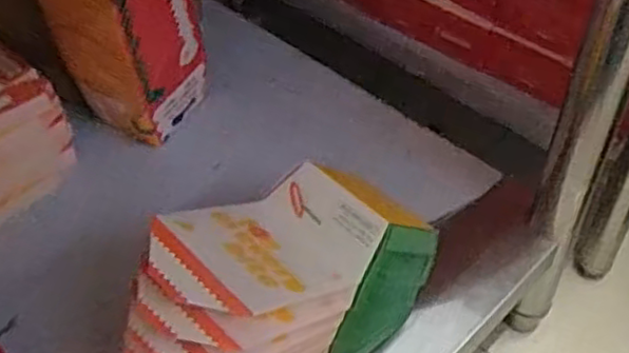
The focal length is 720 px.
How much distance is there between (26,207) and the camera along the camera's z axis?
693 millimetres

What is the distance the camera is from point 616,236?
785 mm

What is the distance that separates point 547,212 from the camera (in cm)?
63.5

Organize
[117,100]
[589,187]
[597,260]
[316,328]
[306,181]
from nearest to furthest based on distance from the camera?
[316,328]
[306,181]
[589,187]
[117,100]
[597,260]

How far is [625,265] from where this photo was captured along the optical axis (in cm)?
85.0

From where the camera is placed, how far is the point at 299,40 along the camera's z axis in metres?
0.836

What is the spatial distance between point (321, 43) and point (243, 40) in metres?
0.101

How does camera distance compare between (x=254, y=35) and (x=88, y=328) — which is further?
(x=254, y=35)

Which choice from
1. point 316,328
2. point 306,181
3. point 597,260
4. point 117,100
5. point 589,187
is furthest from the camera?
point 597,260

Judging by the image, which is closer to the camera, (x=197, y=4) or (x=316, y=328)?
(x=316, y=328)

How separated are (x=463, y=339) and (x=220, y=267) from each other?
25.2 centimetres

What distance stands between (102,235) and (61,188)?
0.204 feet

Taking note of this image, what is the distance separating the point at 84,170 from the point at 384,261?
34.5cm

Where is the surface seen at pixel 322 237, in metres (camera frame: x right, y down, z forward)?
(0.006, 0.044, 0.517)

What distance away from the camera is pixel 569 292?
2.686ft

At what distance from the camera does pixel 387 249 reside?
0.524 metres

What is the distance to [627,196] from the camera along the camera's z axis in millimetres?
731

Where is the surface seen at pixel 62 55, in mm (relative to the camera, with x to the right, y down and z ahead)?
(-237, -115, 675)

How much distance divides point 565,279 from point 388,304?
0.348 meters

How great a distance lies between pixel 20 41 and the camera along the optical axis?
2.177 ft

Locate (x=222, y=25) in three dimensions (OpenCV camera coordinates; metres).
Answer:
(-0.100, -0.164, 0.779)

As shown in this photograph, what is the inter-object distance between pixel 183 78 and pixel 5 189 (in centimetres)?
20.1

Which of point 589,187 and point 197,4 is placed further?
point 197,4
